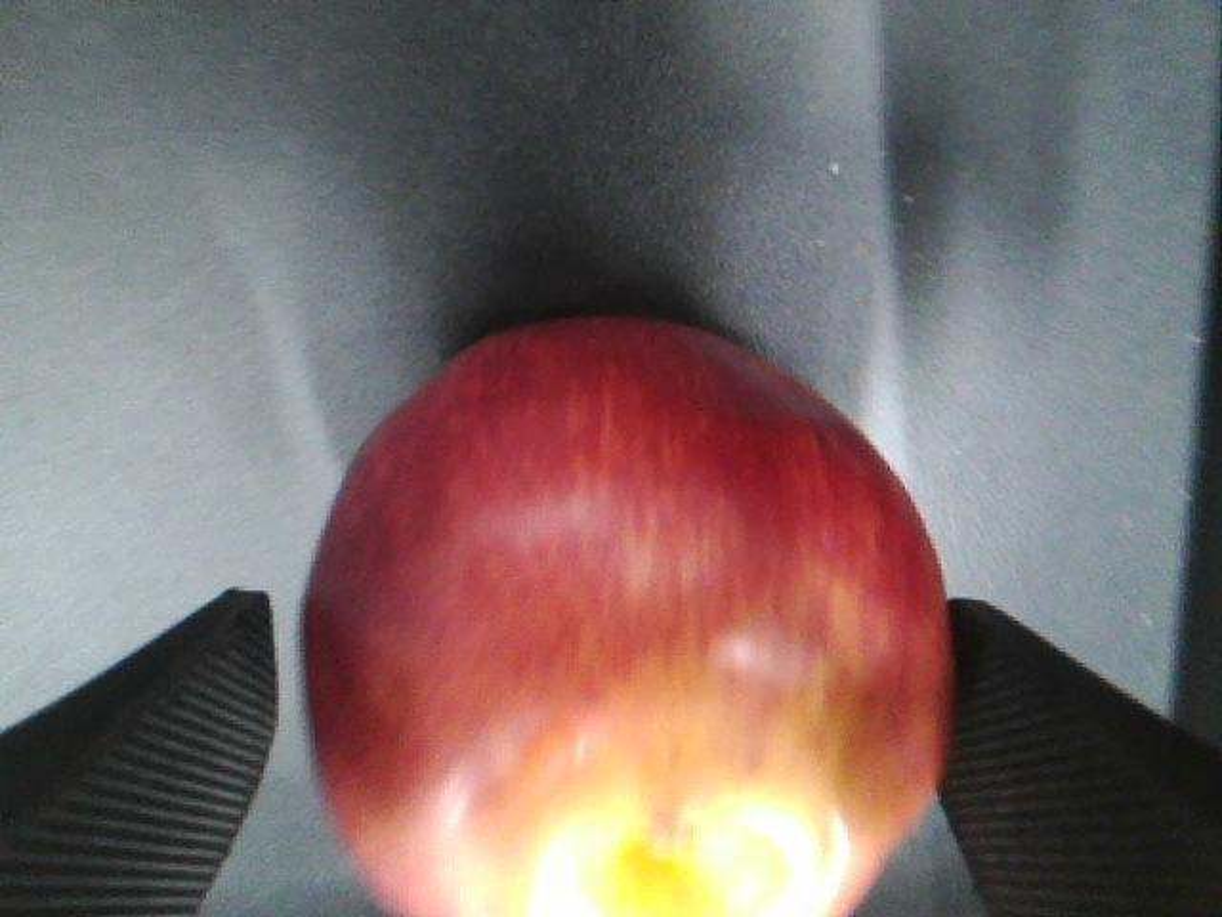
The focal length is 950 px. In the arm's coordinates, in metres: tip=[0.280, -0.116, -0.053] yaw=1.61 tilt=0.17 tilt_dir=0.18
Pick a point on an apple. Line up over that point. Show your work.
Apple: pixel (625, 635)
Where the gripper would land: (614, 670)
Gap right in the image ≈ 0.000 m
Gap up in the image ≈ 0.024 m
Image right, in the arm's axes = (cos(yaw), sin(yaw)) = (cos(1.61), sin(1.61)) = (-0.039, 0.999)
Image up, in the arm's axes = (-sin(yaw), cos(yaw)) = (-0.999, -0.039)
Move = gap right * image right + gap up * image up = 0.000 * (-0.039, 0.999) + 0.024 * (-0.999, -0.039) = (-0.024, -0.001) m
New position = tip + move = (0.280, -0.116) + (-0.024, -0.001) = (0.256, -0.117) m
Distance to move = sqrt((-0.024)^2 + (-0.001)^2) = 0.024 m
Already lined up (within 0.02 m)? 0.024 >= 0.02, so no
